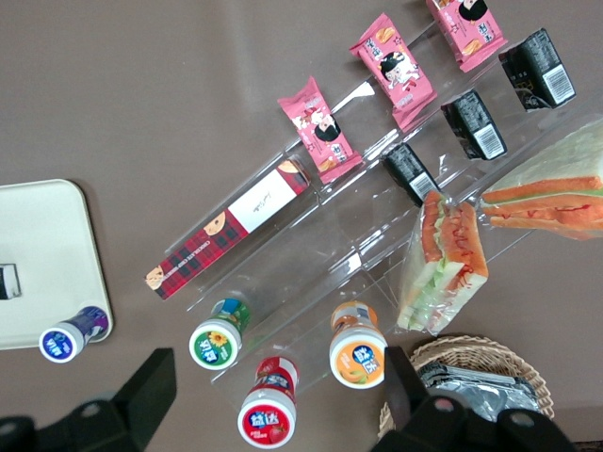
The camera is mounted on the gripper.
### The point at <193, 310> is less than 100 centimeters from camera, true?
yes

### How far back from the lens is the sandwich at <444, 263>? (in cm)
28.1 centimeters

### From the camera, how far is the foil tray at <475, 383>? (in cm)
49.2 centimeters

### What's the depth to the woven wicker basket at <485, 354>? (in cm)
53.1 centimeters

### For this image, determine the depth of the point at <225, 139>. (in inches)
20.7 inches

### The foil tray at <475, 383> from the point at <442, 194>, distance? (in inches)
11.5 inches

